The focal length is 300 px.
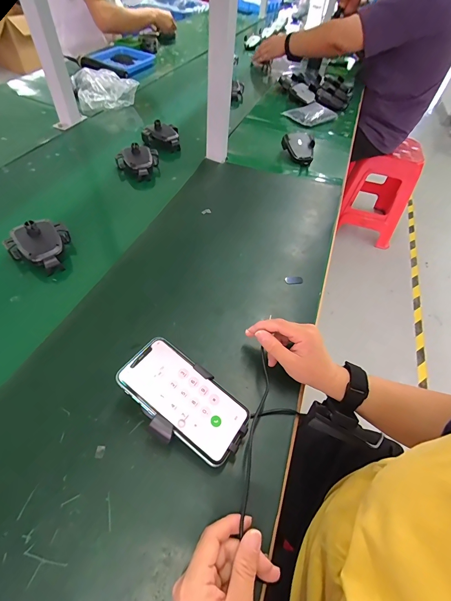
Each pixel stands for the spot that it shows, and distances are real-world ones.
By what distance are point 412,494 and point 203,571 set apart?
170mm

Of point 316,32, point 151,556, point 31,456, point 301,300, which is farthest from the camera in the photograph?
point 316,32

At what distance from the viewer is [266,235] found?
1.908ft

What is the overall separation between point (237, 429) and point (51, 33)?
865 mm

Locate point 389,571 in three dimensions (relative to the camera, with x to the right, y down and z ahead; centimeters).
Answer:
(11.0, 18.2, 19.9)

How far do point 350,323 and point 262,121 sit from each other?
0.853 m

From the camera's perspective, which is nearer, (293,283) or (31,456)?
(31,456)

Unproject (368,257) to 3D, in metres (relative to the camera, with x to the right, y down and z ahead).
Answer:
(0.751, -0.229, 1.562)

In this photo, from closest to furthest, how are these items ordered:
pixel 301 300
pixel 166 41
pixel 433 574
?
pixel 433 574
pixel 301 300
pixel 166 41

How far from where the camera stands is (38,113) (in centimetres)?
77.9

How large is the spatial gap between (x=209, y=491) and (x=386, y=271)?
1.444 m

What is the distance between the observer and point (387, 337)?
124.9cm

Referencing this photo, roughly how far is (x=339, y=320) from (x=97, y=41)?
1.514 meters

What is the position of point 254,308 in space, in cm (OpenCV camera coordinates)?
(4.6, 1.3, 46.9)

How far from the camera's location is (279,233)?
22.93 inches

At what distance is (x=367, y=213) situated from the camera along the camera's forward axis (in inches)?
59.14

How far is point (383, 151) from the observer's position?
1.283 metres

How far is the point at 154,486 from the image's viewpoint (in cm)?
31.5

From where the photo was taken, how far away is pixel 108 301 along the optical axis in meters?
0.444

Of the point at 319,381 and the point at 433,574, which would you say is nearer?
the point at 433,574

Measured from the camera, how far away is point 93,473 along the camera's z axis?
1.033ft

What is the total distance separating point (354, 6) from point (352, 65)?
1.411 ft

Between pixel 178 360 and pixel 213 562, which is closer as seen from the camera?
pixel 213 562
